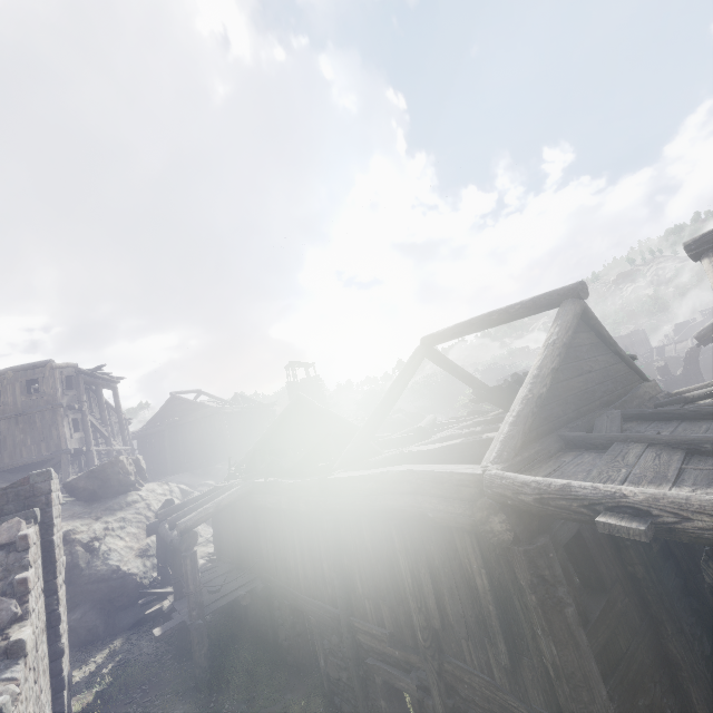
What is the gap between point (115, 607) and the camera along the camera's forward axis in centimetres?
1456

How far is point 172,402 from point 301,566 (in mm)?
33968

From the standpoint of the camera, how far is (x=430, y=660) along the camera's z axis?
5.81 meters

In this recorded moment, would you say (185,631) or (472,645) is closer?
(472,645)

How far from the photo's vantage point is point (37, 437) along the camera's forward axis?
69.6 feet

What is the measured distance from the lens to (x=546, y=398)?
21.0 feet

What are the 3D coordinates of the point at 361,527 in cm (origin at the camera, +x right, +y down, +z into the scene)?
(10, 349, 728)

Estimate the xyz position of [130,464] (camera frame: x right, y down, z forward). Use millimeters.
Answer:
(-12211, 5819, 19297)

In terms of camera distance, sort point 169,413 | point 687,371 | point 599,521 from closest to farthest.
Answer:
point 599,521 < point 687,371 < point 169,413

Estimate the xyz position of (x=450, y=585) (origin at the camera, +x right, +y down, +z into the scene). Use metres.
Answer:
(1.45, 3.54, 5.51)

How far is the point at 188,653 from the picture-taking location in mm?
11609

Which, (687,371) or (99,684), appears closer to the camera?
(99,684)

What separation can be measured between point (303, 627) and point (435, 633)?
5.75 m

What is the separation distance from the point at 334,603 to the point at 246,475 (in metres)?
6.40

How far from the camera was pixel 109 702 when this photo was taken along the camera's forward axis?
32.2 feet

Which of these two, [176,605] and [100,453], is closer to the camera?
[176,605]

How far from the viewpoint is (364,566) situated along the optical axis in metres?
7.23

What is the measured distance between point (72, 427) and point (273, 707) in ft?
72.9

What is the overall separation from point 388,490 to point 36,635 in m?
8.17

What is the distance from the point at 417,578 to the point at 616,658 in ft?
9.17

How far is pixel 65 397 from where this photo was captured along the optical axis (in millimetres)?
22625

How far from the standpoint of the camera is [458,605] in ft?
17.7

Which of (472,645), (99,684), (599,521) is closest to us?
(599,521)
